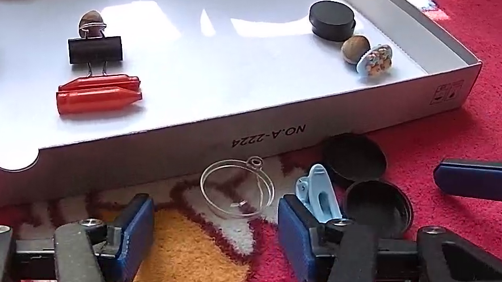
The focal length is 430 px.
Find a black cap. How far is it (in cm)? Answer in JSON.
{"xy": [331, 20], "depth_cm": 28.9}
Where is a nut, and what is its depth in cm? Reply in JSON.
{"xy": [93, 22], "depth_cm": 26.2}
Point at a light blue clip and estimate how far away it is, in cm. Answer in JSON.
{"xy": [317, 192], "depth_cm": 17.4}
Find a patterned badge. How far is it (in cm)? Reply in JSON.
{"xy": [375, 60], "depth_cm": 25.7}
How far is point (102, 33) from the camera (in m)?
0.27
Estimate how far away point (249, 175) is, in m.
0.20
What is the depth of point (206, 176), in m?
0.19
